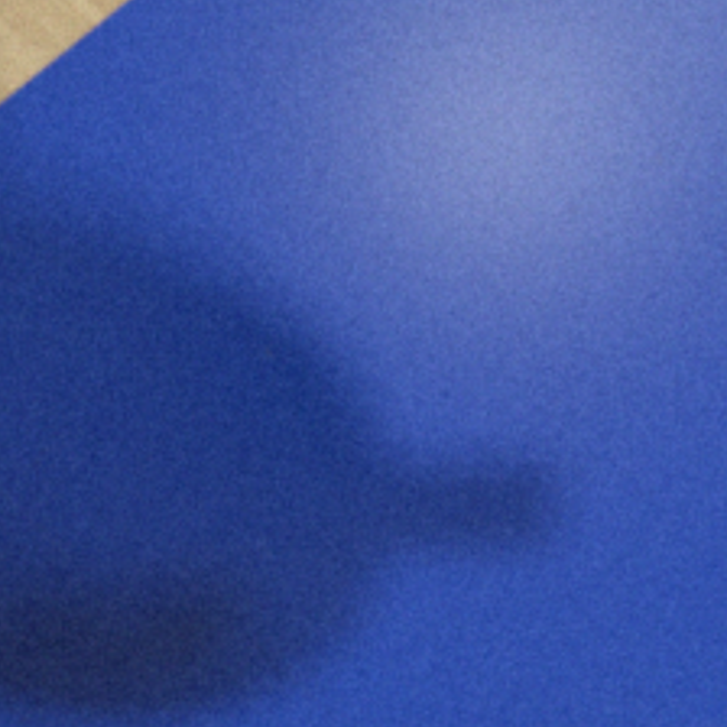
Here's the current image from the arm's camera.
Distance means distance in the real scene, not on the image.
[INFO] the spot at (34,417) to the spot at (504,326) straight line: 8.0 centimetres
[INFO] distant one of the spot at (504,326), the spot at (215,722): the spot at (215,722)
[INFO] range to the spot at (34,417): 16.0 centimetres
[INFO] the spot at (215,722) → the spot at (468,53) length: 13.3 centimetres
